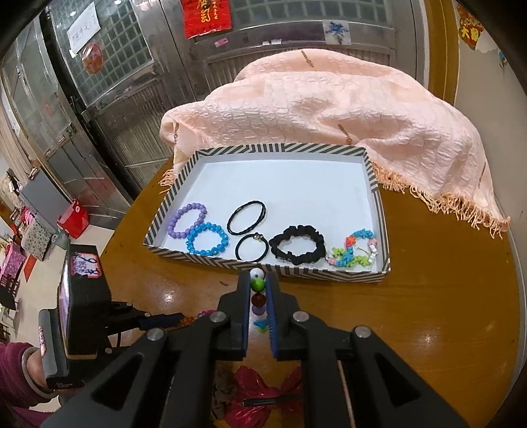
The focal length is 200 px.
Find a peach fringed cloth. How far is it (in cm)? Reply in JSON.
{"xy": [306, 95], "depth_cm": 32.2}
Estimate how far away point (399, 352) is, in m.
0.147
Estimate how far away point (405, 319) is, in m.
0.168
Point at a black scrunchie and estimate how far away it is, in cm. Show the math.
Pixel: (293, 230)
Edge pixels: (270, 250), (323, 239)
Span in the image = √((323 - 270)² + (250 - 239)²) = 54 px
Real span ≈ 6.9 cm
Distance = focal length × real span / span in the image = 200 × 6.9 / 54 = 25.6 cm
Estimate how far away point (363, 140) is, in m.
0.325
